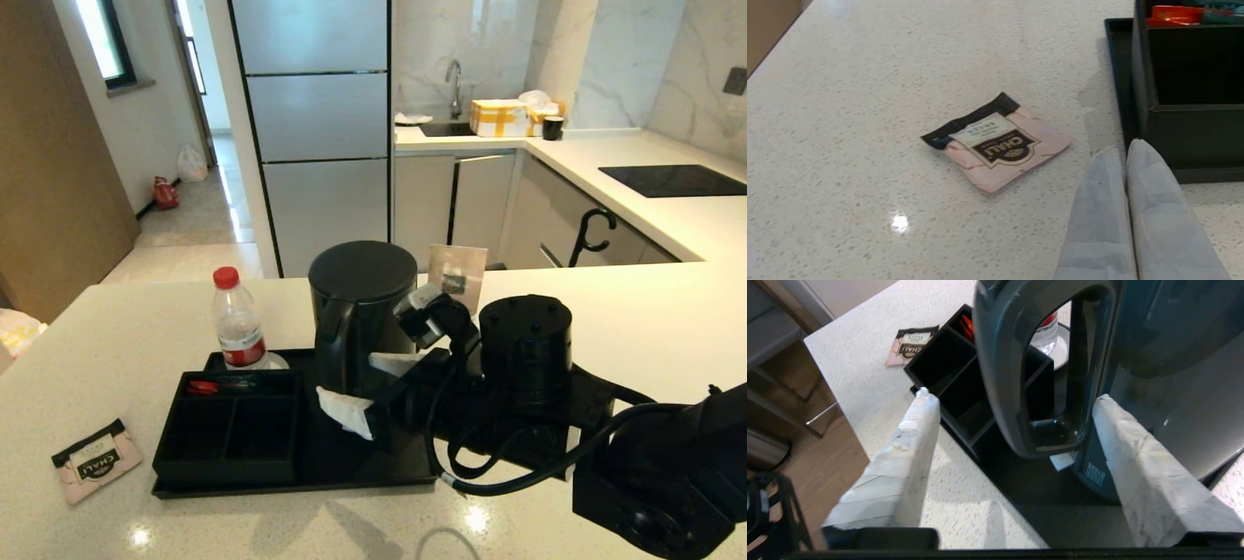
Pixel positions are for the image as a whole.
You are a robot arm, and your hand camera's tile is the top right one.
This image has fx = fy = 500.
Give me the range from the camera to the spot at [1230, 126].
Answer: 29 cm
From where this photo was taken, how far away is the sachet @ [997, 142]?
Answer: 40 cm
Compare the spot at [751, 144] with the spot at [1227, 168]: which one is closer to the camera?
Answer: The spot at [1227, 168]
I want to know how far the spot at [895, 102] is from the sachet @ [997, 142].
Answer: 13 cm
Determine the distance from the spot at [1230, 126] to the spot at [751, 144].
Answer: 38 cm
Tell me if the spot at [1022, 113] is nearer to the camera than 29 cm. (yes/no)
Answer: No
